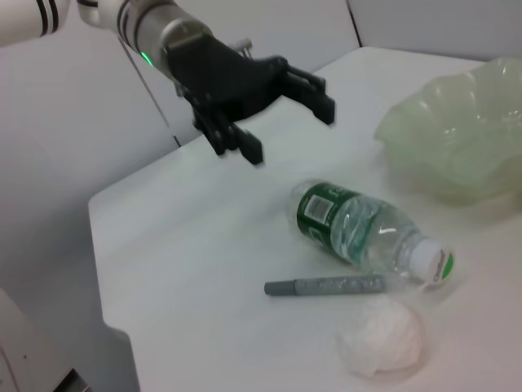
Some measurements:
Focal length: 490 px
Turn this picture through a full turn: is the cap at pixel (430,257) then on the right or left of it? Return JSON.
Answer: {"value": "right"}
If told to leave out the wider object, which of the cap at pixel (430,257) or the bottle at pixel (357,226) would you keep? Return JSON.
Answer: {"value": "the cap"}
